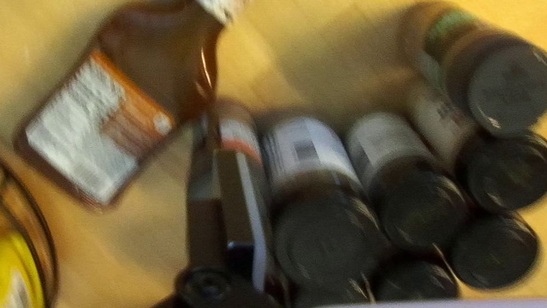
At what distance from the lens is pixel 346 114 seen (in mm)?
416

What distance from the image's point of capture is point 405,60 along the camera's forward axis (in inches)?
15.93

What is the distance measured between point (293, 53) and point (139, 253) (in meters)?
0.189

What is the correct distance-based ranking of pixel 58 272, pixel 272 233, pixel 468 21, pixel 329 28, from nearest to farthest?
1. pixel 272 233
2. pixel 468 21
3. pixel 329 28
4. pixel 58 272

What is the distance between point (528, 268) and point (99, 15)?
28.6 centimetres

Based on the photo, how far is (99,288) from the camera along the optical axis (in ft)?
1.505

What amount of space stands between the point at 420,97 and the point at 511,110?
0.096 meters

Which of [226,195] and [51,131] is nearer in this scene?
[226,195]

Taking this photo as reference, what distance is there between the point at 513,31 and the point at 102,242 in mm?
313

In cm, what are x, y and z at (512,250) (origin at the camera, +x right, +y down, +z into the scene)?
(12.0, 4.9, 33.7)

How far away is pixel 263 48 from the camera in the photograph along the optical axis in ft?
1.288

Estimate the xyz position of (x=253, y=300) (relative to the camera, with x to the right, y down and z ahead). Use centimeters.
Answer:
(-0.4, 2.5, 10.4)

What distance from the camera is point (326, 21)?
390mm

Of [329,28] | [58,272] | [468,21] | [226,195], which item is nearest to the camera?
[226,195]

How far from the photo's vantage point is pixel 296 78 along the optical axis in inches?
15.87

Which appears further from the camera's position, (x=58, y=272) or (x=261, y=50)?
(x=58, y=272)

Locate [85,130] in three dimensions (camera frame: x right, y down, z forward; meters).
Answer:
(-0.112, -0.014, 0.344)

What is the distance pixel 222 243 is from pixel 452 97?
0.725ft

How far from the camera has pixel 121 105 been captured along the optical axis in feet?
1.121

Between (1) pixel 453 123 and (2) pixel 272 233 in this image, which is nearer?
(2) pixel 272 233

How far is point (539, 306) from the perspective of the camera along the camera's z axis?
89 millimetres

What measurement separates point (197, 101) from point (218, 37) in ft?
0.131

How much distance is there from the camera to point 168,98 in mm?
347
